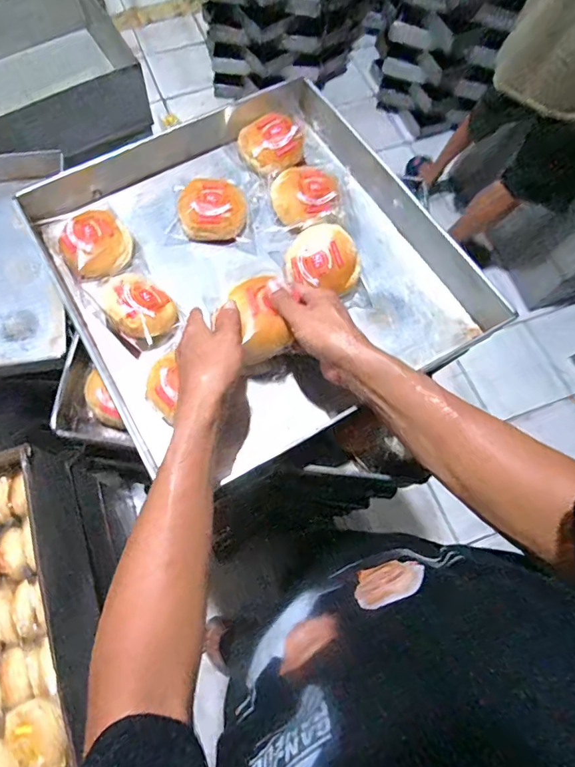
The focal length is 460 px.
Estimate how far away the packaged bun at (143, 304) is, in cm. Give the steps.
Edges: (109, 279), (166, 336)
Physical size ≈ 9.9 cm
Size in pixels = √((166 - 109)² + (336 - 279)²) = 81 px
Distance from the camera = focal length × physical size / size in pixels = 460 × 9.9 / 81 = 56.2 cm
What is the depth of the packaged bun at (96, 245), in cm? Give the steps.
Edges: (57, 244), (134, 245)
Physical size ≈ 10.1 cm
Size in pixels = √((134 - 57)² + (245 - 244)²) = 77 px
Distance from the camera = focal length × physical size / size in pixels = 460 × 10.1 / 77 = 60.3 cm
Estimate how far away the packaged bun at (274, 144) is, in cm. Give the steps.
Edges: (241, 156), (301, 130)
Physical size ≈ 9.5 cm
Size in pixels = √((301 - 241)² + (156 - 130)²) = 65 px
Distance from the camera = focal length × physical size / size in pixels = 460 × 9.5 / 65 = 67.2 cm
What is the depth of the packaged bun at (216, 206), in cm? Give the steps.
Edges: (177, 209), (247, 209)
Physical size ≈ 9.6 cm
Size in pixels = 247 - 177 = 70 px
Distance from the camera = focal length × physical size / size in pixels = 460 × 9.6 / 70 = 63.1 cm
